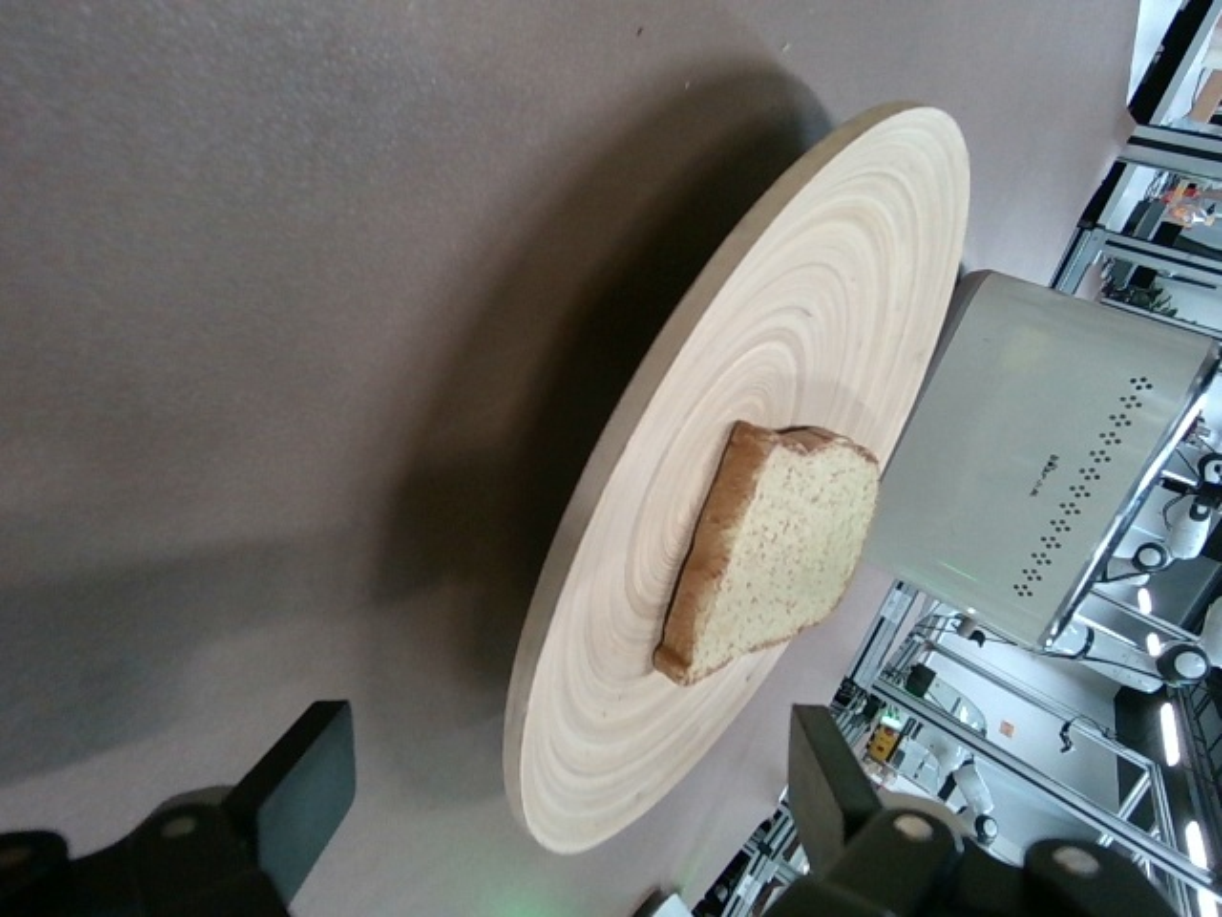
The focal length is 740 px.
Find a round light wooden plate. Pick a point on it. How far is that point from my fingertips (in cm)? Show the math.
Where the fingertips would meet: pixel (570, 746), depth ≈ 16.4 cm
Round light wooden plate: pixel (808, 323), depth ≈ 29.8 cm
Forward = object depth - fingertip depth = 29.8 - 16.4 = 13.4 cm
Right of the fingertips ≈ 8.7 cm
Down from the fingertips ≈ -12.0 cm
Distance = √(forward² + right² + down²) = √(13.4² + 8.7² + (-12.0)²) = 20.0 cm
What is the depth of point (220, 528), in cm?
14.0
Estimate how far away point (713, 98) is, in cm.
20.8
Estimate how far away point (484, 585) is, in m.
0.23
